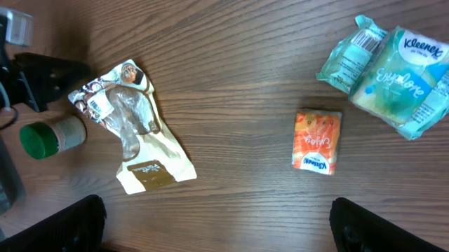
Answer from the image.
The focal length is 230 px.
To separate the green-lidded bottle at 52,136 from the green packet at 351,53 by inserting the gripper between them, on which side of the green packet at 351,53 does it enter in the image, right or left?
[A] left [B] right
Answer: A
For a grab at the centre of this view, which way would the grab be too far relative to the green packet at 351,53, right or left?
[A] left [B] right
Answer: A
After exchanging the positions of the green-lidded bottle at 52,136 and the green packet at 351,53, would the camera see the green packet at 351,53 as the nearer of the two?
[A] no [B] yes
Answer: A
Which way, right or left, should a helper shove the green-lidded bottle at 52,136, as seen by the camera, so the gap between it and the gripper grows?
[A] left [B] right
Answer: A
